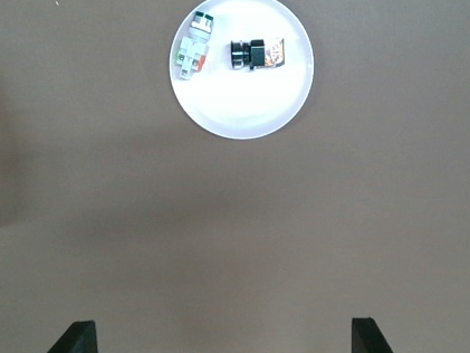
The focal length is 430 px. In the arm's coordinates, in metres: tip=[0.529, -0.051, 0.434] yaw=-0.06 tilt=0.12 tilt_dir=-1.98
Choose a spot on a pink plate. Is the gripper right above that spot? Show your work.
Pink plate: at (246, 107)
Spot straight below the gripper: (254, 140)
Gap right in the image ≈ -0.011 m
Gap up in the image ≈ 0.045 m
Image right, in the arm's axes = (cos(yaw), sin(yaw)) = (cos(-0.06), sin(-0.06)) = (0.998, -0.060)
Image up, in the arm's axes = (-sin(yaw), cos(yaw)) = (0.060, 0.998)
Move = gap right * image right + gap up * image up = -0.011 * (0.998, -0.060) + 0.045 * (0.060, 0.998) = (-0.008, 0.046) m
Target = tip + move = (0.529, -0.051) + (-0.008, 0.046) = (0.521, -0.005) m
Distance to move = sqrt((-0.008)^2 + 0.046^2) = 0.047 m
Lined up (within 0.02 m)? 0.047 >= 0.02, so no
